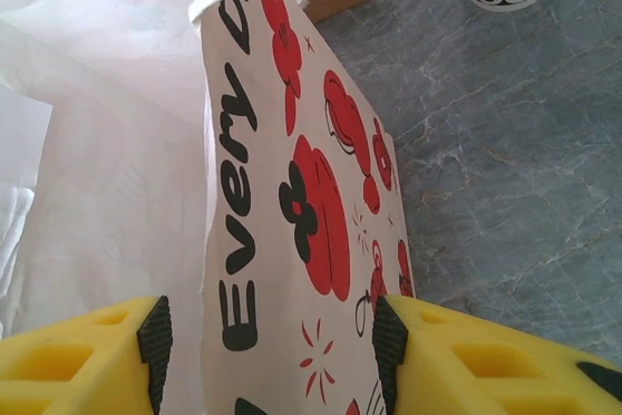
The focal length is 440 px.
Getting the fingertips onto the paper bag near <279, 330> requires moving 0 cm right, 1 cm down and 0 cm forward.
